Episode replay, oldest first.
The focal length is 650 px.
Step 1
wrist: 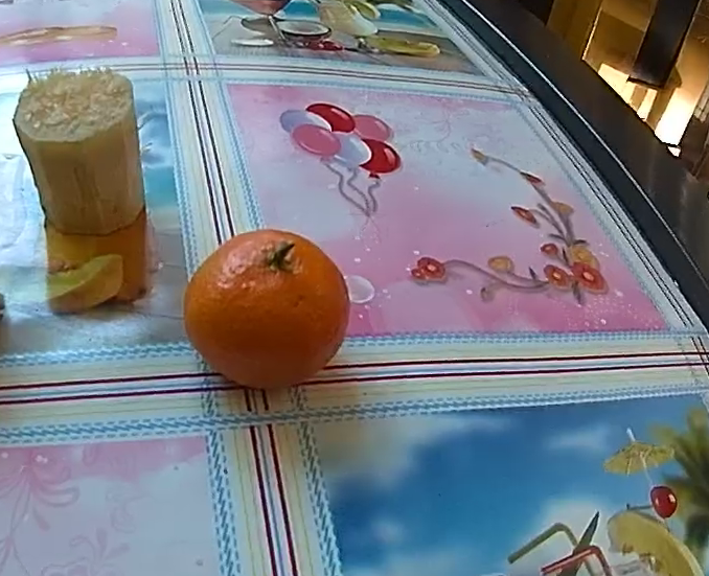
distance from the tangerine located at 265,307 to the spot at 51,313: 54 millimetres
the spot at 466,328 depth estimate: 159 millimetres
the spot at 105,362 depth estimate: 128 millimetres
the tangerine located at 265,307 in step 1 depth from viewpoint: 117 millimetres
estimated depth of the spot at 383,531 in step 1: 116 millimetres
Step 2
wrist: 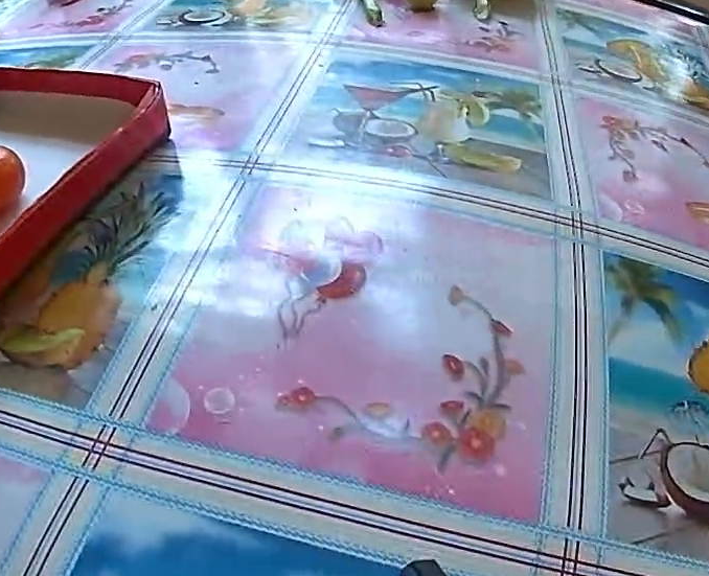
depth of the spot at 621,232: 256 millimetres
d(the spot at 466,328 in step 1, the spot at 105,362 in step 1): 87 millimetres
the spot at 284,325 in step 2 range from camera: 208 millimetres
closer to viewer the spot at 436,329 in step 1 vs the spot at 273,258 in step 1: The spot at 273,258 in step 1
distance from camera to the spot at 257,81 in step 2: 331 millimetres
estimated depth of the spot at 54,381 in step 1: 122 millimetres
